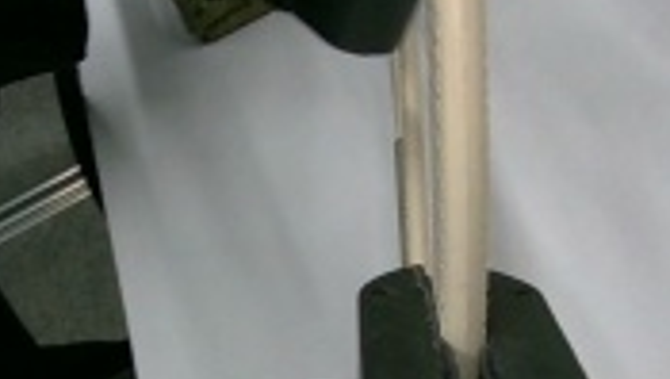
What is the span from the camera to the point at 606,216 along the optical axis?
0.767 ft

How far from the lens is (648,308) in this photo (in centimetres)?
21.0

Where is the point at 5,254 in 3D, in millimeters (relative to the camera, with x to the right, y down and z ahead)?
(-590, 120, 1516)

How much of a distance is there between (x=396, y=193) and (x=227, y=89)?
0.102 metres

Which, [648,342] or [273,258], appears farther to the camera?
[273,258]

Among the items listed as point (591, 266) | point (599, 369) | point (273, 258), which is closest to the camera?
point (599, 369)

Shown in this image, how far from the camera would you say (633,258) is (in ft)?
0.727

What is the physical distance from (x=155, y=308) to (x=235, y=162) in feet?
0.208

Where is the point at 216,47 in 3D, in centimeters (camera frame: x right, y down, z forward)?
(-4.9, -5.8, 36.1)

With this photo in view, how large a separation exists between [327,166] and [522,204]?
0.238 ft

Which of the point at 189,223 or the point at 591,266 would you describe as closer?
the point at 591,266

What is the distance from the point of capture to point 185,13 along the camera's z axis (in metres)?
0.358

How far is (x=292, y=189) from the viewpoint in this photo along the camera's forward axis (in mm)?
288

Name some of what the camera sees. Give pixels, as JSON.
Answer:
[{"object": "raised hanger", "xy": [442, 74]}]

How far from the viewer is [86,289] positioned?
137.9 centimetres

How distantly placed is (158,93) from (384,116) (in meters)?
0.109

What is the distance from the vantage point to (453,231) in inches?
3.41

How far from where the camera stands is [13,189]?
1631mm
